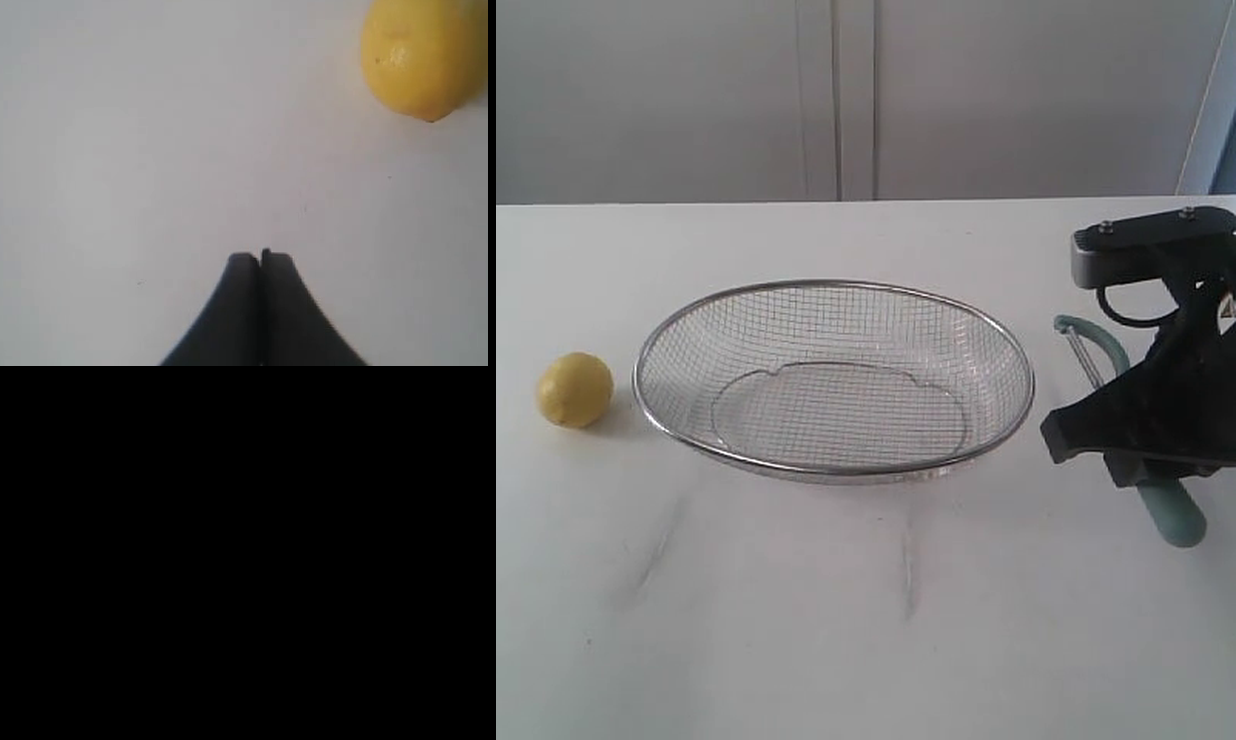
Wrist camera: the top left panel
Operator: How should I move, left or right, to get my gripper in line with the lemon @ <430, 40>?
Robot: Right.
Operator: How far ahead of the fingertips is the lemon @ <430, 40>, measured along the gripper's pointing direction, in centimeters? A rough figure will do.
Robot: Approximately 11 cm.
